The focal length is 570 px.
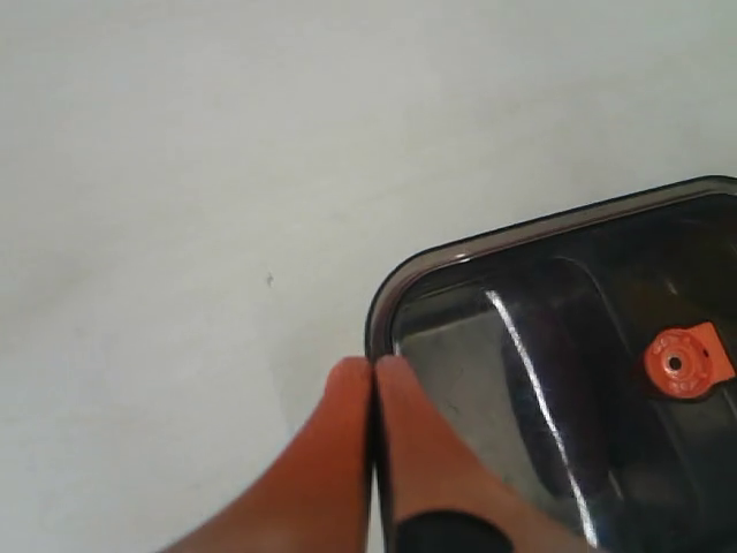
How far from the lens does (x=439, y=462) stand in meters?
0.078

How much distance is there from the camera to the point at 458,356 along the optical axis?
310mm

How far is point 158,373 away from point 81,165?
126 millimetres

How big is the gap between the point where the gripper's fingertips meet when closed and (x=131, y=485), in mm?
194

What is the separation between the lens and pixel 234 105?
347 mm

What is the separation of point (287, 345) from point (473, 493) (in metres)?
0.235

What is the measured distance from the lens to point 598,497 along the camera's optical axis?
289 millimetres

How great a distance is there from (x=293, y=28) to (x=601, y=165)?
22.3cm

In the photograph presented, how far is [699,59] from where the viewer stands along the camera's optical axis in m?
0.426

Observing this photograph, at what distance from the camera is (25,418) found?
26.5cm

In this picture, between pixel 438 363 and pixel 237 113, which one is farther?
pixel 237 113

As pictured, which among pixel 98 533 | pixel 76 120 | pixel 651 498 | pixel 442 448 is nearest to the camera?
pixel 442 448

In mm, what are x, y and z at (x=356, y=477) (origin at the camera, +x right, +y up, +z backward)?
(-1, -29, -74)

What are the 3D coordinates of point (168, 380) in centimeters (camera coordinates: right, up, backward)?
(-9.8, -6.4, -28.1)

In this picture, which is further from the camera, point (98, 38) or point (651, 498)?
point (98, 38)

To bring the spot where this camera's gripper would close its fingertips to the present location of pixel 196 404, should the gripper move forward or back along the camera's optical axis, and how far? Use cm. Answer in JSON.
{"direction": "forward", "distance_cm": 16.0}

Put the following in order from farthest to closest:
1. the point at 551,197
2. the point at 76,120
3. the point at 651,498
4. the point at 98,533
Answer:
the point at 551,197, the point at 76,120, the point at 651,498, the point at 98,533

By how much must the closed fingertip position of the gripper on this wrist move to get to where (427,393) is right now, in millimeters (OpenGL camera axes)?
(30, -43, -180)

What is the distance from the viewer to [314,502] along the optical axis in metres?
0.067

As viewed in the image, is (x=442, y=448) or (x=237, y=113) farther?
(x=237, y=113)

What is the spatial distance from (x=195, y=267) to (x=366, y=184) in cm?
11.0

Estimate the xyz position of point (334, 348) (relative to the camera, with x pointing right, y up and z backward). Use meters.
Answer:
(-0.017, -0.052, -0.301)

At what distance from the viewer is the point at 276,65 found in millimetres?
364

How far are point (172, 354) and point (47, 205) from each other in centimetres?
10.6

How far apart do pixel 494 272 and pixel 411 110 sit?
136 mm

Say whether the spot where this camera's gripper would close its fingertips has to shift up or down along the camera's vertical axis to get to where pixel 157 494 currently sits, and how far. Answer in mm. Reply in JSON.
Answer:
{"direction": "down", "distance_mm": 80}

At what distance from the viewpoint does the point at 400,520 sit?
6.5cm
